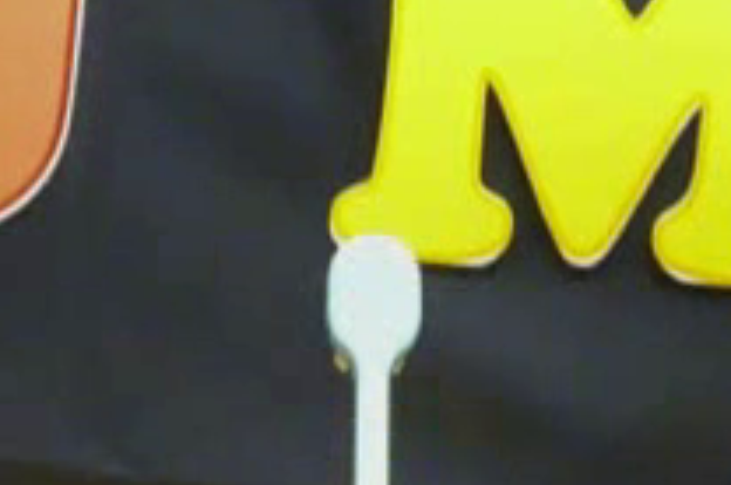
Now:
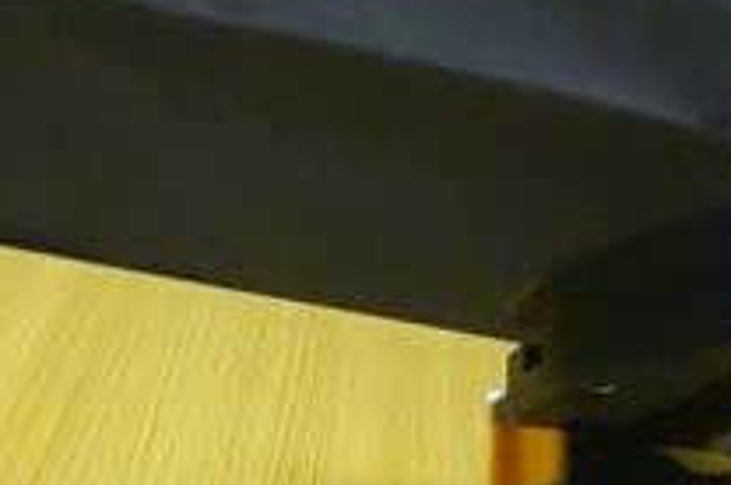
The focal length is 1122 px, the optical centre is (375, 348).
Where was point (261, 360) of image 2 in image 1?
out of view
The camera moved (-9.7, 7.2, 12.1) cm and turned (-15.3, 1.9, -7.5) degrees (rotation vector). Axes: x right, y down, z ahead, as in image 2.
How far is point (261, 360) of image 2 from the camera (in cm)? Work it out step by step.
Same point in image 1: out of view, so can't triangulate
Estimated depth ≈ 61.2 cm
